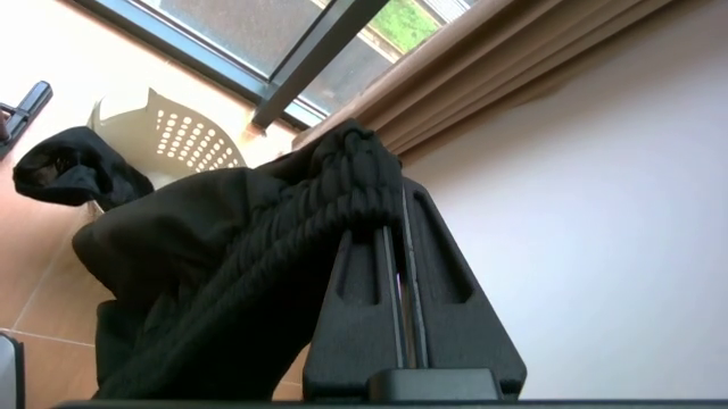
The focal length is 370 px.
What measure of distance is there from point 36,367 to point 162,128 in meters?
0.658

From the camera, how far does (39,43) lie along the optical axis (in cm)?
101.8

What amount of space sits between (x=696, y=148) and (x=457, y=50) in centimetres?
50.1

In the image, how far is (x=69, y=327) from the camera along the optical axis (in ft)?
3.022

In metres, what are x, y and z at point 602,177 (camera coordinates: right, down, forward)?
(0.475, -0.054, 0.733)

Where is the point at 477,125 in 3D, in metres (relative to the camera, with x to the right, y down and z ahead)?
(0.328, -0.228, 1.067)

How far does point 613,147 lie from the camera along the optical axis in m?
0.738

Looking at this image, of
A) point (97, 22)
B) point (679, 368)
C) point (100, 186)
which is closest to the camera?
point (679, 368)

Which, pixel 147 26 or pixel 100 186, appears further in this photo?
pixel 147 26

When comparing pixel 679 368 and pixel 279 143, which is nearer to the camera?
pixel 679 368

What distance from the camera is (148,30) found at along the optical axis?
1.160m

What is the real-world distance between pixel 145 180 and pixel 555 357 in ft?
3.423

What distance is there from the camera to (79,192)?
77.2cm

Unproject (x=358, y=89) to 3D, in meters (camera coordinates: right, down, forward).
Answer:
(-0.015, -0.426, 1.366)

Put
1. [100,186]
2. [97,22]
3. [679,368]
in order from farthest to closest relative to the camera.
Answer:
[97,22], [100,186], [679,368]

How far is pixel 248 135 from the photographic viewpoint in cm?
134.0

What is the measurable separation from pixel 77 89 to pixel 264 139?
562 millimetres

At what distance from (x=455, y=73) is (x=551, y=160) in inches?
11.97

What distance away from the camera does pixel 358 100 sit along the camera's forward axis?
1.094 m

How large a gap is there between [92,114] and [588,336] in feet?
3.521

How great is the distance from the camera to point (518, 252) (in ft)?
2.685

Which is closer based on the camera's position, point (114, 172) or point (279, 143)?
point (114, 172)

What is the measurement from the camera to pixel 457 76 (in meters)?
0.933
